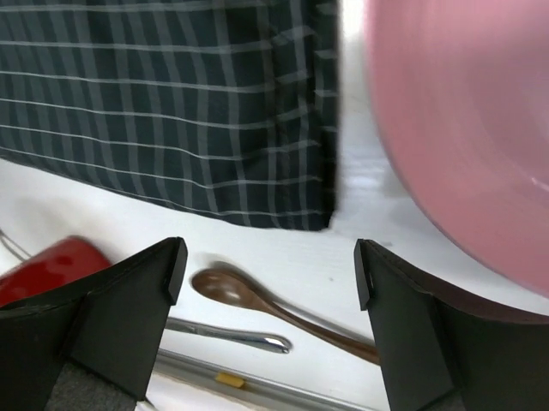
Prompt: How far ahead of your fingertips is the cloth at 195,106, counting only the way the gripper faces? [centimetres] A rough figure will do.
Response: 6

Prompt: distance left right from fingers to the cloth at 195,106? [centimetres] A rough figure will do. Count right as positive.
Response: -4

